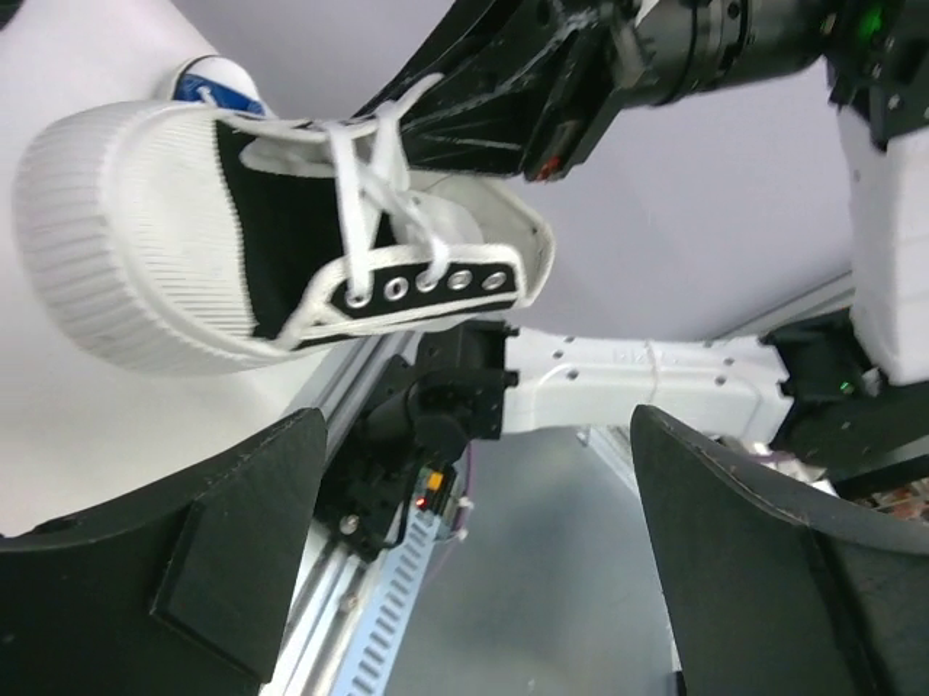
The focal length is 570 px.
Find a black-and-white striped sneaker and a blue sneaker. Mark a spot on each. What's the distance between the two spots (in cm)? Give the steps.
Black-and-white striped sneaker: pixel (201, 239), depth ≈ 16.5 cm
Blue sneaker: pixel (214, 80), depth ≈ 48.4 cm
Gap in the image plane ≈ 24.6 cm
Depth gap = 48.4 - 16.5 = 31.9 cm
Total distance = √(gap in the image plane² + depth gap²) = √(24.6² + 31.9²) = 40.3 cm
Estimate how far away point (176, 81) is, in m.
0.47
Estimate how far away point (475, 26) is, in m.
0.21
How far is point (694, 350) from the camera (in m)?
0.40
